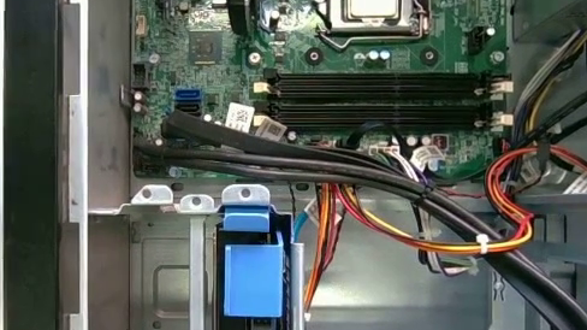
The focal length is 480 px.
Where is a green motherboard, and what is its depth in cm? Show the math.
Pixel: (187, 47)
Endpoints: (132, 27), (507, 27)
Size in the image = 507 − 132 = 375 px
True size ≈ 24.5 cm
Distance from the camera = focal length × true size / size in the image = 480 × 24.5 / 375 = 31.4 cm
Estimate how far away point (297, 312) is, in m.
0.183
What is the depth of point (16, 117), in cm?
15.8
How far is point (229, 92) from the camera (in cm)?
31.3
